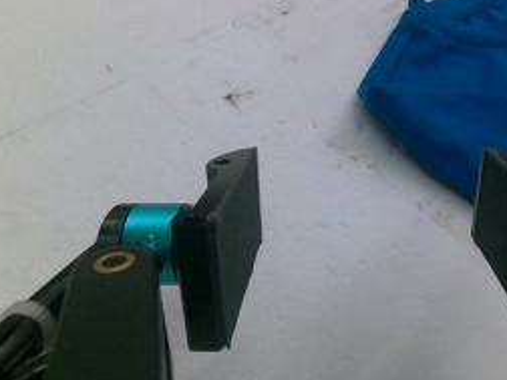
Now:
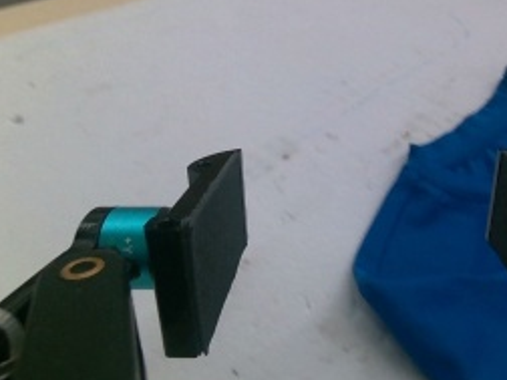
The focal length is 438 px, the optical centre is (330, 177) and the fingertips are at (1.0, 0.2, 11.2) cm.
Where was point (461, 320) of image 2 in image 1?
[468, 127]
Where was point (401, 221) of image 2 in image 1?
[404, 58]
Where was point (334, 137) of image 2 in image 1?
out of view
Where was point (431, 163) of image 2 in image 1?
[432, 13]
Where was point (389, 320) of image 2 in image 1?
[397, 124]
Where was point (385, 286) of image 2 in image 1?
[392, 89]
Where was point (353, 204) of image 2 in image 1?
[354, 48]
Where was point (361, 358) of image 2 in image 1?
[370, 165]
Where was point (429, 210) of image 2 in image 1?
[431, 50]
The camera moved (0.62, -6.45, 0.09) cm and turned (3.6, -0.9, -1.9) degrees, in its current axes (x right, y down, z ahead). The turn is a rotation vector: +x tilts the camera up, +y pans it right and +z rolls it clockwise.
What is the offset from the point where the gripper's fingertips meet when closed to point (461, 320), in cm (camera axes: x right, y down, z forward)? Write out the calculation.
In image 1: (468, 127)
Lens distortion: small
Without the rotation = (468, 127) rotated by (-3.6, 0.9, 1.9) degrees = (476, 159)
Shift in y = 159 - 320 = -161 px
Pixels from centre = 159 - 177 = -18 px
Depth = (focal length × move down - pixels from centre × move ahead) / shift = (438 × (-6.45) - (-18) × 0.09) / (-161) = (-2825.1 - (-1.62)) / (-161) = -2823.48 / (-161) = 17.5 cm
Right of the camera = (x - centre x) × depth / focal length = (461 - 330) × 17.5 / 438 = 5.2 cm
Down from the camera = (y - centre y) × depth / focal length = (320 - 177) × 17.5 / 438 = 5.7 cm
Offset = (right, down, depth) - fingertips = (5.2, 5.7, 17.5) - (1.0, 0.2, 11.2) = (4.2, 5.5, 6.3) cm
Would closing now pinch that exact spot? no
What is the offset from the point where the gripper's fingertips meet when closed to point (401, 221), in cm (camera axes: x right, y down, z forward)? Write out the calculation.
In image 1: (404, 58)
Lens distortion: small
Without the rotation = (404, 58) rotated by (-3.6, 0.9, 1.9) degrees = (413, 89)
Shift in y = 89 - 221 = -132 px
Pixels from centre = 89 - 177 = -88 px
Depth = (focal length × move down - pixels from centre × move ahead) / shift = (438 × (-6.45) - (-88) × 0.09) / (-132) = (-2825.1 - (-7.92)) / (-132) = -2817.18 / (-132) = 21.3 cm
Right of the camera = (x - centre x) × depth / focal length = (401 - 330) × 21.3 / 438 = 3.5 cm
Down from the camera = (y - centre y) × depth / focal length = (221 - 177) × 21.3 / 438 = 2.1 cm
Offset = (right, down, depth) - fingertips = (3.5, 2.1, 21.3) - (1.0, 0.2, 11.2) = (2.5, 1.9, 10.1) cm
Would closing now pinch that exact spot? no
